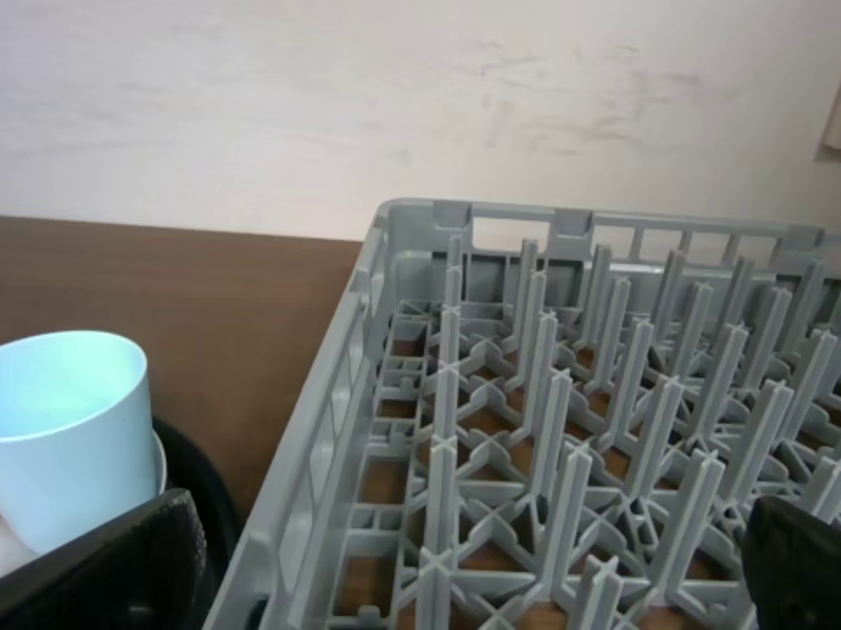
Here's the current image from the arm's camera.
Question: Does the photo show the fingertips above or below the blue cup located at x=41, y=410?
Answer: below

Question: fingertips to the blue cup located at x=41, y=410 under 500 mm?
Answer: yes

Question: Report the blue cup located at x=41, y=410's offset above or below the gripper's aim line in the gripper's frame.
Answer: down 78 mm

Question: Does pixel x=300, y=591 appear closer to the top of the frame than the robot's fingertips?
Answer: no

